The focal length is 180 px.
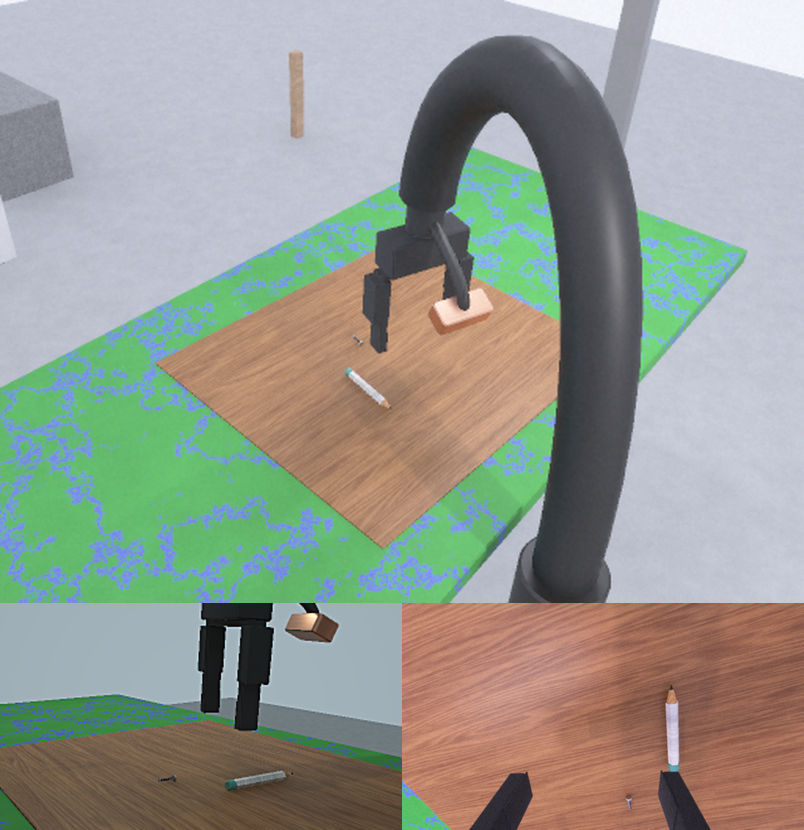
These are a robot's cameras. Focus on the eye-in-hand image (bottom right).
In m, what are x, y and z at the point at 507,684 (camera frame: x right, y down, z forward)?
(-0.083, -0.028, 0.158)

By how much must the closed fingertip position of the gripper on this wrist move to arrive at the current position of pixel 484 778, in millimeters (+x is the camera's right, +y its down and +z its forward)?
(-127, 23, 78)

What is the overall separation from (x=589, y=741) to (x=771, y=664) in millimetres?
165

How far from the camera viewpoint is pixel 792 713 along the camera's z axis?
161 mm

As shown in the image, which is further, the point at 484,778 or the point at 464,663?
the point at 484,778

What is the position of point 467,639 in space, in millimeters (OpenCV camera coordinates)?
(-107, -61, 144)

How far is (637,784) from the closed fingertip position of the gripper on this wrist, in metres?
0.091

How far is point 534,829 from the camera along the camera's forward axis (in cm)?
23.9

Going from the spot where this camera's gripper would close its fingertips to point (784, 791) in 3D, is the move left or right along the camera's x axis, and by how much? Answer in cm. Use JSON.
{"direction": "right", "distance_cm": 20.4}

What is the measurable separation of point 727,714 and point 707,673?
4.6 centimetres

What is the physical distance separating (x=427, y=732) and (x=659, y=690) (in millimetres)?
228

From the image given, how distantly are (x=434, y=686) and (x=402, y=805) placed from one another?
19.0 centimetres

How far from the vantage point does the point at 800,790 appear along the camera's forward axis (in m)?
0.197

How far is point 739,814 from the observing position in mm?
216

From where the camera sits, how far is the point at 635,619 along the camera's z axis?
0.134m

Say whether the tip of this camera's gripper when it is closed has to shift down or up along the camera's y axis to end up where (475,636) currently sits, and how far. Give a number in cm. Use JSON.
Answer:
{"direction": "up", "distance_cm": 11.0}

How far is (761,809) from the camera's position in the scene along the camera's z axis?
211 mm

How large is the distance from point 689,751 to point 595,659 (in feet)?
0.416

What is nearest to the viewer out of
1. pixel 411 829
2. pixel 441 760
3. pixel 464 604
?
pixel 464 604

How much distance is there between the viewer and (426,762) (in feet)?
0.648

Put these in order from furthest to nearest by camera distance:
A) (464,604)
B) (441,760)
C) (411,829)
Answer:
(411,829) > (441,760) > (464,604)

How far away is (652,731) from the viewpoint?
0.566ft

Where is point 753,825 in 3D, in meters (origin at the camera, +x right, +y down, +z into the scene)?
(0.185, 0.133, 0.222)

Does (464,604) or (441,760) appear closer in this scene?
(464,604)

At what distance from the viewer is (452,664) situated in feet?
0.500

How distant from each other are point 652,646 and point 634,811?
18.7 centimetres
